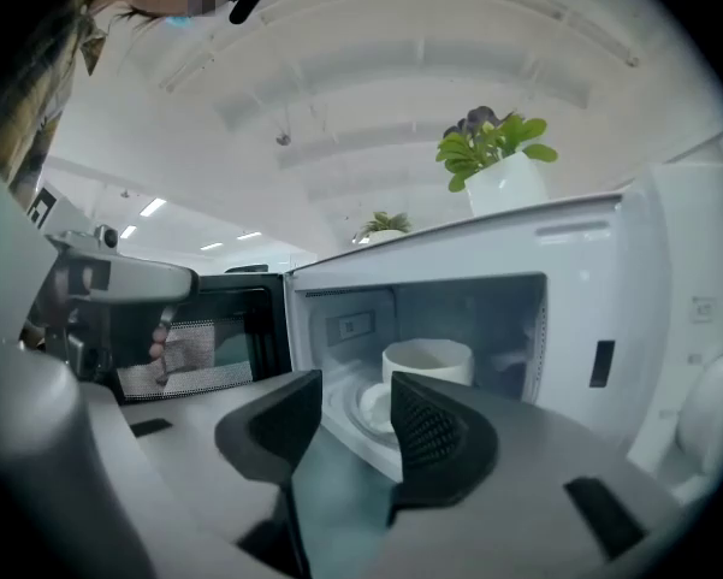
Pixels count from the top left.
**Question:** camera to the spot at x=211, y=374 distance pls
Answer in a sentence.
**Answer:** From the viewpoint of this photo, the spot at x=211, y=374 is 21.1 cm away.

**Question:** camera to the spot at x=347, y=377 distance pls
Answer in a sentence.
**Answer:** From the viewpoint of this photo, the spot at x=347, y=377 is 32.2 cm away.

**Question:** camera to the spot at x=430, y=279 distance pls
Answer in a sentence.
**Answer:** From the viewpoint of this photo, the spot at x=430, y=279 is 11.6 cm away.

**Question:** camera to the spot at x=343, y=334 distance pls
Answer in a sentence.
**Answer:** From the viewpoint of this photo, the spot at x=343, y=334 is 35.5 cm away.

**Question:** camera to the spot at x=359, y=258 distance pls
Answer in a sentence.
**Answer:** From the viewpoint of this photo, the spot at x=359, y=258 is 15.9 cm away.

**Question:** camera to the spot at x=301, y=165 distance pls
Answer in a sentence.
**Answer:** From the viewpoint of this photo, the spot at x=301, y=165 is 318.4 cm away.

